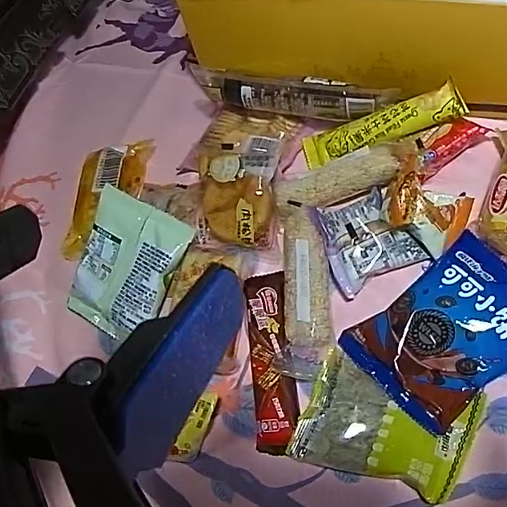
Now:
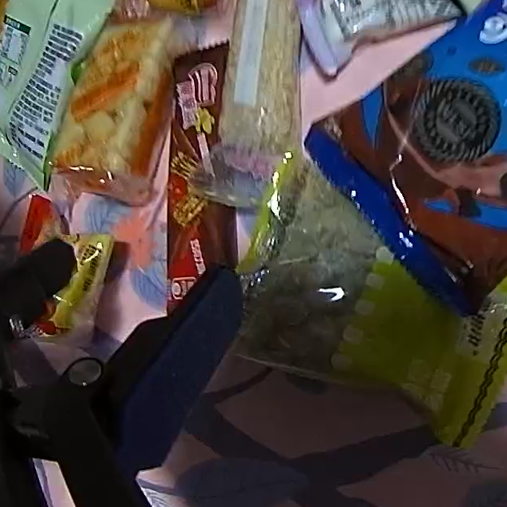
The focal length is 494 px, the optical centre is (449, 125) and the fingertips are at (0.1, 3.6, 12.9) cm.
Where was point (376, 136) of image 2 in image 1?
[385, 342]
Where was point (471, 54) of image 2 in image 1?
[437, 293]
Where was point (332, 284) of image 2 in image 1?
[363, 421]
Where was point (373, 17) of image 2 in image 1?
[376, 263]
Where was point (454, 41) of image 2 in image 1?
[426, 284]
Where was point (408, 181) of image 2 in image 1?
[404, 366]
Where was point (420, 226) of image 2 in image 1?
[412, 389]
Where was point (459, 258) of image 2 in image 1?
[434, 405]
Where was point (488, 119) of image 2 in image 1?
[447, 332]
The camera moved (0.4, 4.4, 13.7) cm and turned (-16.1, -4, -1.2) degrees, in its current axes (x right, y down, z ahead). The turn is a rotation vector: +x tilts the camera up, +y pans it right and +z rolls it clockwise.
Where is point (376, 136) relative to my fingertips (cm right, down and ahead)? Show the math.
Same point in image 1: (385, 342)
Lens distortion: too large to triangulate
Estimated depth ≈ 16.4 cm
Right of the camera = (x - centre x) · depth / focal length = (376 - 449) · 16.4 / 494 = -2.4 cm
Down from the camera = (y - centre y) · depth / focal length = (136 - 125) · 16.4 / 494 = 0.4 cm
Offset = (right, down, depth) - fingertips = (-2.4, 0.4, 16.4) - (0.1, 3.6, 12.9) = (-2.5, -3.2, 3.5) cm
Between the fingers? no
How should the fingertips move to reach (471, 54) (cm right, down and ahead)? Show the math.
Same point in image 1: (437, 293)
Lens distortion: too large to triangulate
Estimated depth ≈ 17.6 cm
Right of the camera = (x - centre x) · depth / focal length = (471 - 449) · 17.6 / 494 = 0.8 cm
Down from the camera = (y - centre y) · depth / focal length = (54 - 125) · 17.6 / 494 = -2.5 cm
Offset = (right, down, depth) - fingertips = (0.8, -2.5, 17.6) - (0.1, 3.6, 12.9) = (0.7, -6.1, 4.7) cm
Between the fingers? no
